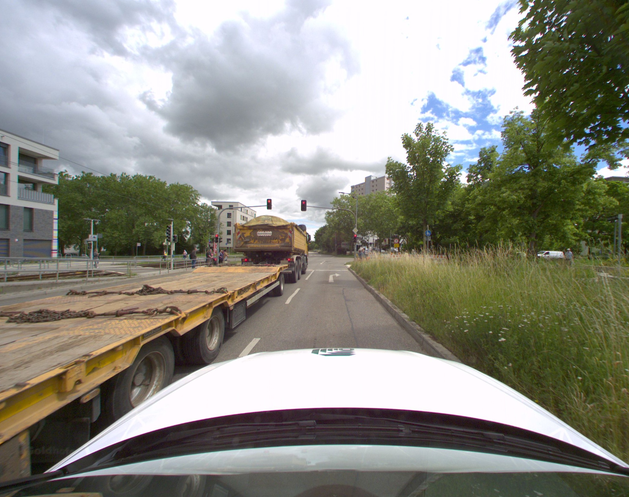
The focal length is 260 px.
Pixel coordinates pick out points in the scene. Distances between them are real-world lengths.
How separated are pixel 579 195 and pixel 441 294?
1772 centimetres

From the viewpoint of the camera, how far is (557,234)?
19532 millimetres

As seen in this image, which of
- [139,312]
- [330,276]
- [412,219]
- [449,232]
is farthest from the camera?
[449,232]

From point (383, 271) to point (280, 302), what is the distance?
562cm

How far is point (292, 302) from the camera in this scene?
303 inches

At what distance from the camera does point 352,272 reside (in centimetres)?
1779

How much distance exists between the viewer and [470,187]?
2680 centimetres

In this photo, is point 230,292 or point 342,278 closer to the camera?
point 230,292

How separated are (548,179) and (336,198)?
156 feet

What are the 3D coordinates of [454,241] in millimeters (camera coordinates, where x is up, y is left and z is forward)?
(721, -14251, 25732)

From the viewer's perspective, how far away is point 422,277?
698 cm

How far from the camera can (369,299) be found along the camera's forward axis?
7.96 m

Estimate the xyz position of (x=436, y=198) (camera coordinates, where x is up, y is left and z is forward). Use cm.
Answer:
(216, -537, 1111)

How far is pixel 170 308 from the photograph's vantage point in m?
2.83

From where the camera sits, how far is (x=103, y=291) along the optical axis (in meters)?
4.13

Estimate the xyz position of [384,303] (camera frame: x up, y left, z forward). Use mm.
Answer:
(-1515, -1955, 7116)

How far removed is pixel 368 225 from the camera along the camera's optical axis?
57.7 m

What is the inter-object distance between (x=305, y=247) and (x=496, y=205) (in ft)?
45.1

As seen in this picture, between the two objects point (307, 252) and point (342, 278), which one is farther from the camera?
point (307, 252)

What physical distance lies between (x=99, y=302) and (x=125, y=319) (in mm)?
1188

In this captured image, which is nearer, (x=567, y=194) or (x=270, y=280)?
(x=270, y=280)

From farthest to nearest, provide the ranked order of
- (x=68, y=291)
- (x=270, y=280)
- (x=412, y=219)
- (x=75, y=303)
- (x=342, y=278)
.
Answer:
1. (x=342, y=278)
2. (x=412, y=219)
3. (x=270, y=280)
4. (x=68, y=291)
5. (x=75, y=303)

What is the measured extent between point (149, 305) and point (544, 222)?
84.6 ft
